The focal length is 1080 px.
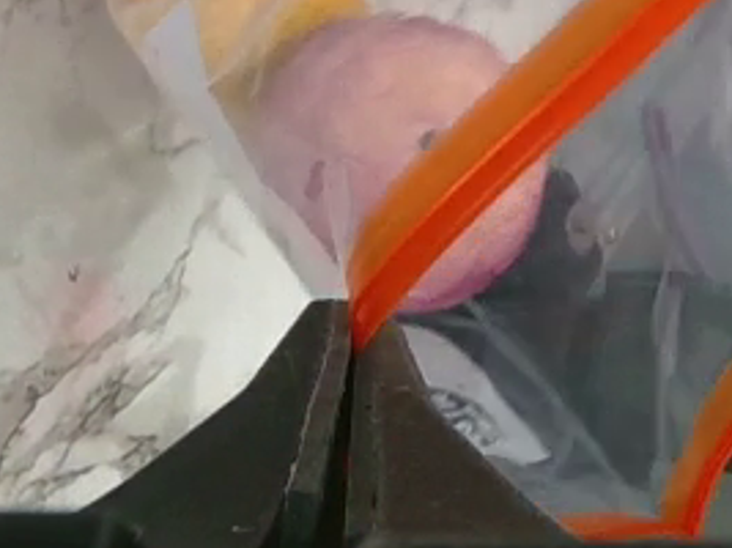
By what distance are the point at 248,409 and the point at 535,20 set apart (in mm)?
469

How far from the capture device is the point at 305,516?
0.270 ft

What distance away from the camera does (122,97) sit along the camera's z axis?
367mm

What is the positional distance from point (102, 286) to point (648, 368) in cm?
21.7

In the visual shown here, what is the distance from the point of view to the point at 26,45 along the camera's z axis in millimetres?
339

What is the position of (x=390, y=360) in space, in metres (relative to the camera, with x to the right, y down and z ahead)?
(0.003, 0.010, 0.122)

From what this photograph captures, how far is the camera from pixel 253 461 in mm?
92

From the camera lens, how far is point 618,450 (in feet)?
1.455

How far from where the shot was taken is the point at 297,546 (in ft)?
0.254

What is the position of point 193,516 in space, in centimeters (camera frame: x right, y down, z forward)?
(-1.3, 1.8, 8.0)

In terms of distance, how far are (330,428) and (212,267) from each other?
1.014 ft

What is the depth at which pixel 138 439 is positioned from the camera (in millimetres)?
391

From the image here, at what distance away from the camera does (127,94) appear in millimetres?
368

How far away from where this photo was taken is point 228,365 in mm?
418

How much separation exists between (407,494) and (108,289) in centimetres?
30.3

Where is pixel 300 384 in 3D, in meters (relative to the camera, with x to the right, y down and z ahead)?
(-0.007, 0.011, 0.112)
